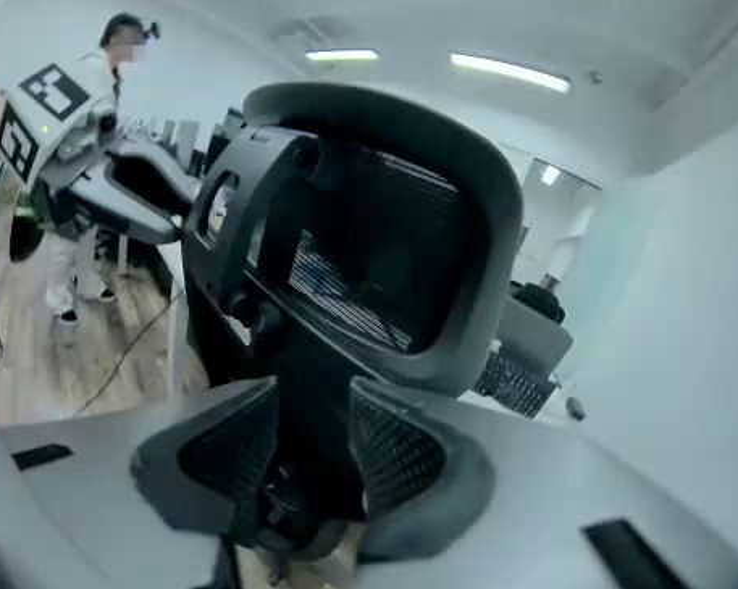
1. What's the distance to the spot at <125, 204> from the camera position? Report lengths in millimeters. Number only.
118
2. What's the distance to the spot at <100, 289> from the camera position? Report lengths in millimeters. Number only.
999
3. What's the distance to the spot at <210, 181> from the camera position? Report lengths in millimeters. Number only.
135
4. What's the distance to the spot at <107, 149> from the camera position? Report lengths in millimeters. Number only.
109
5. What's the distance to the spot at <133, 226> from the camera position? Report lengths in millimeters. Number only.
126
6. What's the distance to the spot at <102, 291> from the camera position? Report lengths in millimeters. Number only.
1010
